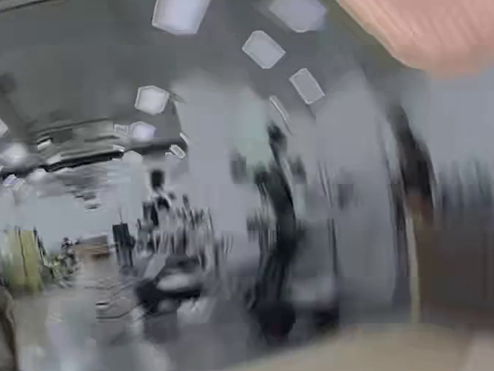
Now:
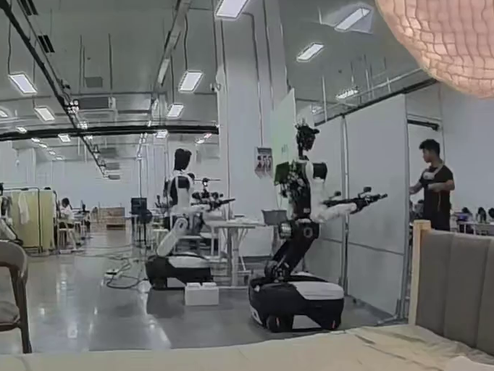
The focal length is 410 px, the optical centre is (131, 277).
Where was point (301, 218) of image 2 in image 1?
[285, 222]
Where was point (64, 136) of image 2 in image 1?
[37, 172]
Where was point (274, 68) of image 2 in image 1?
[234, 74]
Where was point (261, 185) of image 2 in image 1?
[239, 194]
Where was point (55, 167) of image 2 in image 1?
[33, 204]
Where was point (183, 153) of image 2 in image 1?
[158, 174]
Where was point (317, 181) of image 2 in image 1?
[296, 181]
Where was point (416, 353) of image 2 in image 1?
[430, 341]
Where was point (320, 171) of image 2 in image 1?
[297, 170]
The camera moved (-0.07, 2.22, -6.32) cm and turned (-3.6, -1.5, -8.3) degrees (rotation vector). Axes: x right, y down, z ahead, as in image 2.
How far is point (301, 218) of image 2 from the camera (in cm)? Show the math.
Same point in image 1: (285, 222)
Lens distortion: too large to triangulate
Depth ~ 291.2 cm
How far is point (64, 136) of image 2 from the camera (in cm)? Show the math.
Same point in image 1: (37, 172)
Lens distortion: too large to triangulate
Depth ~ 804.3 cm
